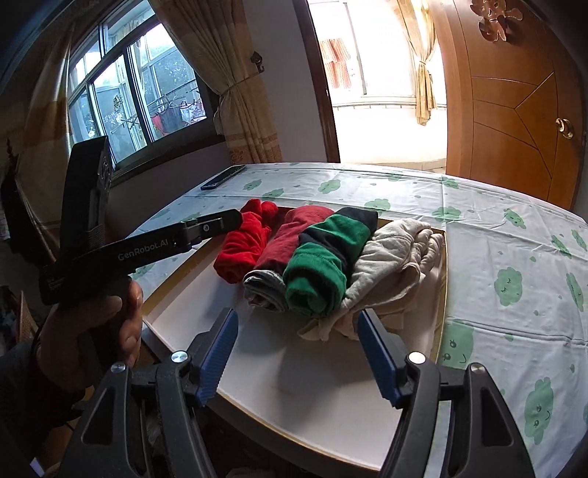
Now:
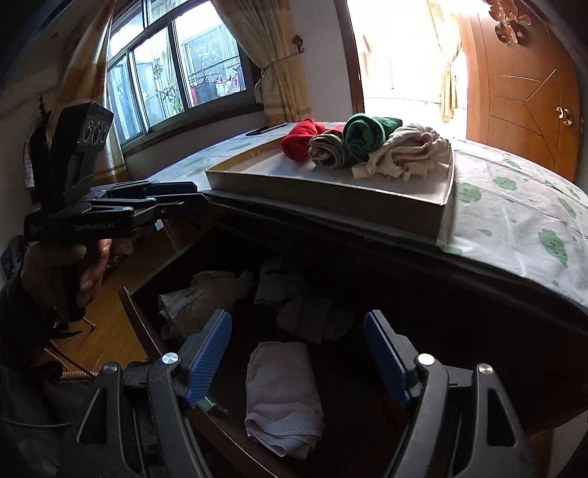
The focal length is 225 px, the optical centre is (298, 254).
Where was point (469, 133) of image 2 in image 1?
[450, 140]
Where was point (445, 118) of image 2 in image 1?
[422, 120]
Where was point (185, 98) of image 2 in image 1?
[146, 131]
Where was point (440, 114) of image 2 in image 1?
[416, 116]
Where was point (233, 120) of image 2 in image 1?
[196, 154]
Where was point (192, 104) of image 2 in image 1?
[154, 137]
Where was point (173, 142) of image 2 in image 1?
[139, 180]
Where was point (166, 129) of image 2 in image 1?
[131, 167]
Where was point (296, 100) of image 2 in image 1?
[259, 127]
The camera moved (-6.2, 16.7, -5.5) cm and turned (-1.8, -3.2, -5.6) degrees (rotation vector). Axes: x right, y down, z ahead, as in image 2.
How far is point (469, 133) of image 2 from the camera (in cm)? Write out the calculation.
In image 1: (450, 140)
Lens distortion: too large to triangulate
Depth ≈ 97.0 cm
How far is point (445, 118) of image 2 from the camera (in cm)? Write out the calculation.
In image 1: (422, 120)
Lens distortion: too large to triangulate
Depth ≈ 191.0 cm
